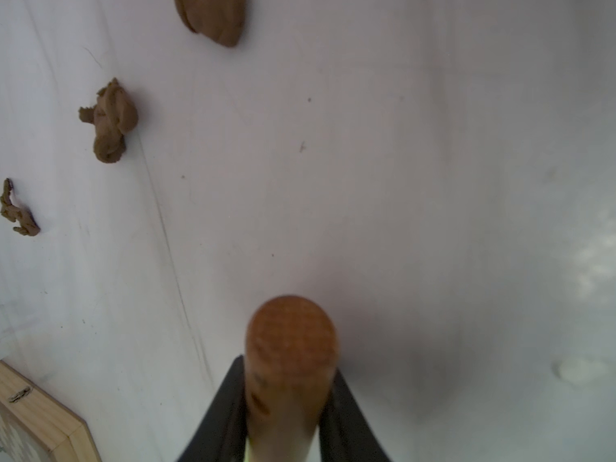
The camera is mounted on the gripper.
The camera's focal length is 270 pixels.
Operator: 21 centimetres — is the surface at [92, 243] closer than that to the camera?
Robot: Yes.
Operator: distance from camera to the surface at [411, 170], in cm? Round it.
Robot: 7 centimetres.
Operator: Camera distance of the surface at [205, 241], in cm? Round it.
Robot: 11 centimetres.
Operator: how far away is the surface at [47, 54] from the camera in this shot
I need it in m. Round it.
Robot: 0.11 metres.
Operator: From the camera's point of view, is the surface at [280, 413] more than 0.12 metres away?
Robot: No.
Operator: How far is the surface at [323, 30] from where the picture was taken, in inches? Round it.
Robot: 3 inches.
